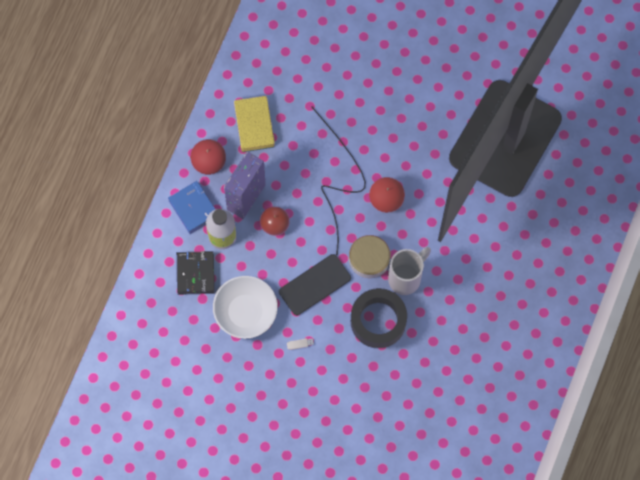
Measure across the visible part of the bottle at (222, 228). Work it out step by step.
Physical span ~ 5.4 cm
Edges: (207, 231), (234, 227)
Apparent span = sqrt((234 - 207)**2 + (231 - 227)**2) = 27 px
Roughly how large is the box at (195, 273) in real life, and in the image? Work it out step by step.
Physical span ~ 8.5 cm
Edges: (194, 252), (196, 293)
Apparent span = sqrt((196 - 194)**2 + (293 - 252)**2) = 41 px
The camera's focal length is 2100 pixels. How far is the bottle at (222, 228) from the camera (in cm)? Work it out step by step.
Depth = focal length * physical span / apparent span = 2100 * 5.4 / 27 = 420.0 cm
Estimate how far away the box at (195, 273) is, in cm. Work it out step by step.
Depth = focal length * physical span / apparent span = 2100 * 8.5 / 41 = 435.4 cm
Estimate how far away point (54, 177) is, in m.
5.056
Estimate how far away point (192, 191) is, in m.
4.306
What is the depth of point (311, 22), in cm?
444.2
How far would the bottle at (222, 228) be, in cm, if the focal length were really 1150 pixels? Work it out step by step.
Depth = focal length * physical span / apparent span = 1150 * 5.4 / 27 = 230.0 cm
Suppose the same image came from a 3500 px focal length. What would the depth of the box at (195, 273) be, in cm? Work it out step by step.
Depth = focal length * physical span / apparent span = 3500 * 8.5 / 41 = 725.6 cm
